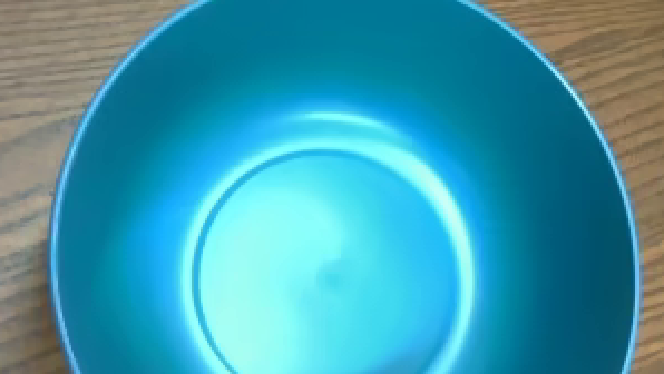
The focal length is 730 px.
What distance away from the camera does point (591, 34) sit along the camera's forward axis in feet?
1.241

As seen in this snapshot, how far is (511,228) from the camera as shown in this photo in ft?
0.862

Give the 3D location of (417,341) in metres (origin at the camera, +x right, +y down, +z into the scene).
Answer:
(0.031, 0.056, 0.260)

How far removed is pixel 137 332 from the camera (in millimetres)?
218

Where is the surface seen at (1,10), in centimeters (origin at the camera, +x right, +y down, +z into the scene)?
(-11.9, -6.5, 29.8)

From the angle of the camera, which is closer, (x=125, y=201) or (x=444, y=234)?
(x=125, y=201)

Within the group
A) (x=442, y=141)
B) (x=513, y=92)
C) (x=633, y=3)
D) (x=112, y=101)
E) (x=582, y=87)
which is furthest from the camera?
(x=633, y=3)

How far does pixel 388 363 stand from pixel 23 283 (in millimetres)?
128

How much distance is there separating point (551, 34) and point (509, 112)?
5.74 inches

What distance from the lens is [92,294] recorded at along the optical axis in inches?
7.79

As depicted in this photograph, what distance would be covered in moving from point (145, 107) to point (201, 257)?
56 mm

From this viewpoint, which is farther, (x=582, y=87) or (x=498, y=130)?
(x=582, y=87)

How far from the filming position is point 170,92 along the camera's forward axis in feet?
0.718

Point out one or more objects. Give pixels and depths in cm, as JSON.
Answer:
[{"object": "bowl", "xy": [339, 263], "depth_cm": 26.1}]

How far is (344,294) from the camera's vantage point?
0.850 feet

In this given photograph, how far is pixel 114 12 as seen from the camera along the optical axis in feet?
1.016

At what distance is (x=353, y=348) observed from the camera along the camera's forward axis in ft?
0.836

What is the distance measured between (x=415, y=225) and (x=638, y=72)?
19.2cm
